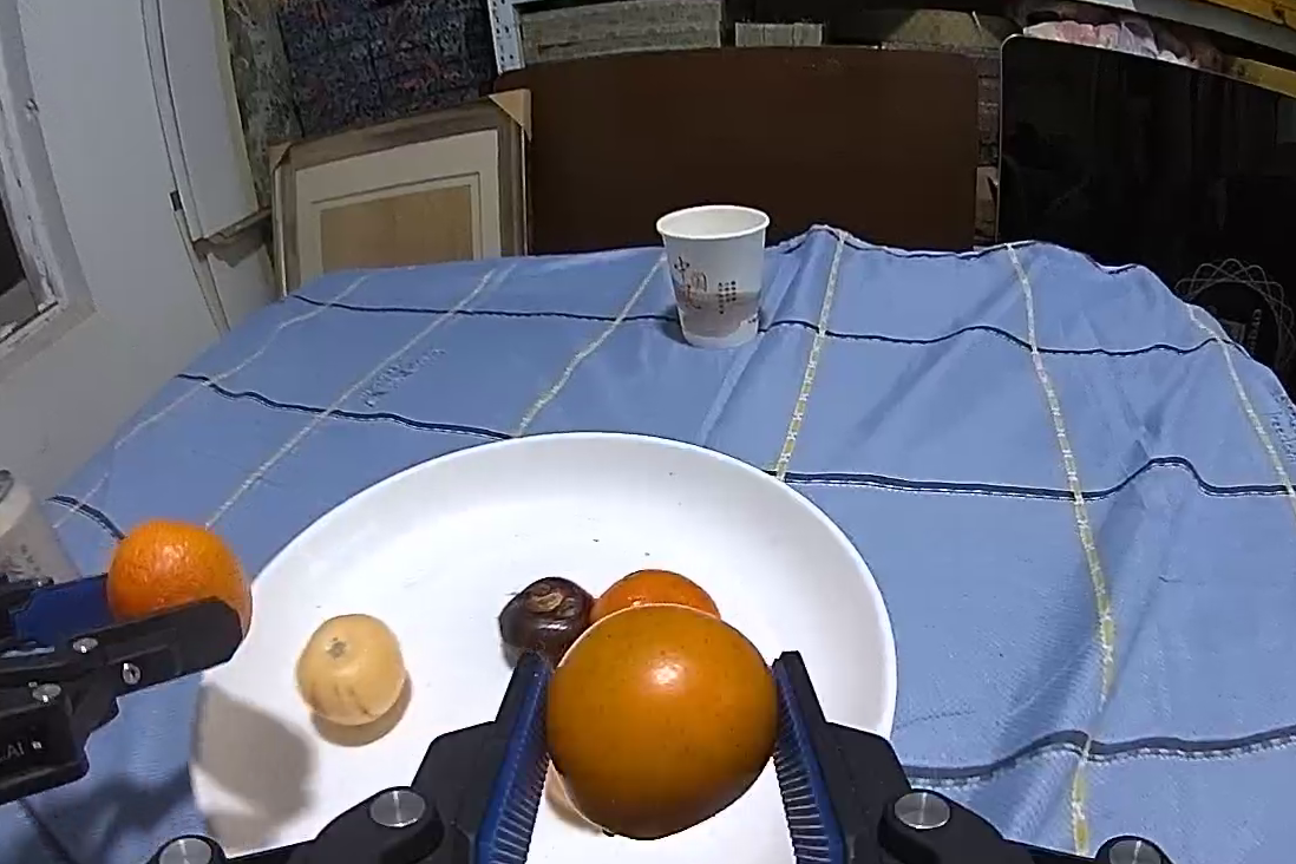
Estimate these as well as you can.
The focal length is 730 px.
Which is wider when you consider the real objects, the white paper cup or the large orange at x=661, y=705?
white paper cup
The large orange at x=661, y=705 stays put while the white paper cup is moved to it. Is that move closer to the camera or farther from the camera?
closer
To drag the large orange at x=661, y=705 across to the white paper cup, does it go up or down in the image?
up
